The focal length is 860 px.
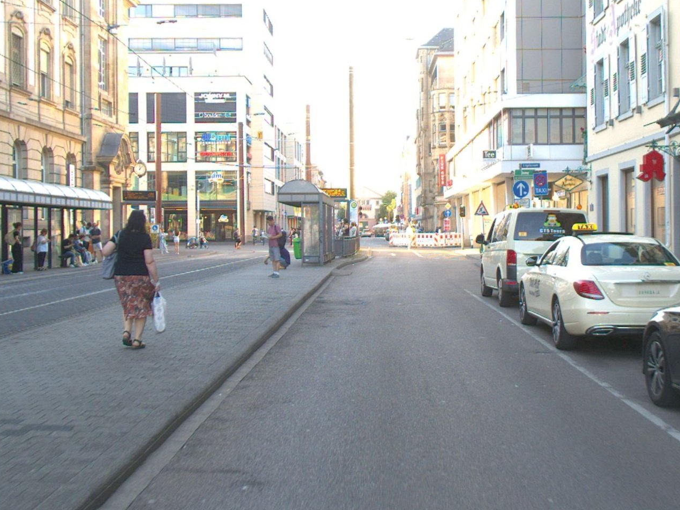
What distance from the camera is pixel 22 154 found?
4214cm

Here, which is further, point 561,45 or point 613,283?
point 561,45

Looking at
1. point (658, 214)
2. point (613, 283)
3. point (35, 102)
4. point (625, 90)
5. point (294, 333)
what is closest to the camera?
point (613, 283)

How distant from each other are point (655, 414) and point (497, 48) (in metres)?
48.9

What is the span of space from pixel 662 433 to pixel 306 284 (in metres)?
15.7

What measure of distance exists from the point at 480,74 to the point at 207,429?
182ft

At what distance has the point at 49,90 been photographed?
45.3m

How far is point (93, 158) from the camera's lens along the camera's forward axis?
49.9 metres

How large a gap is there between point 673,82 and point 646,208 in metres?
3.83

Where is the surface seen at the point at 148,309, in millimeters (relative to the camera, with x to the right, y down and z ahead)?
(-2172, 592, 10016)

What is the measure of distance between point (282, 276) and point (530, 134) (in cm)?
2337

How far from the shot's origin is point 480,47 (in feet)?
195

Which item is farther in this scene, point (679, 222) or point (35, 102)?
point (35, 102)

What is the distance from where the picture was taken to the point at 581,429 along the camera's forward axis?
6.71 metres

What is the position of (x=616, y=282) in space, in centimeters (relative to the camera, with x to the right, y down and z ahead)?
(339, 32, 1037)

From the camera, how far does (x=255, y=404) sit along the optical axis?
780cm

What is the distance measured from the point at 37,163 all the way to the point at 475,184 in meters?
27.8

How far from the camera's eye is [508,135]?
4423cm

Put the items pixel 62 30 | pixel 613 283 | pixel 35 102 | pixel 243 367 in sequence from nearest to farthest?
pixel 243 367
pixel 613 283
pixel 35 102
pixel 62 30

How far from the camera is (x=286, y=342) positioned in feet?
39.0

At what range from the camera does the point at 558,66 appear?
4440 centimetres

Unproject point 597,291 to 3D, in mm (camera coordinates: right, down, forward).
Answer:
(3179, 431, 10475)

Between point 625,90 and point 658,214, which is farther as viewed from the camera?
point 625,90
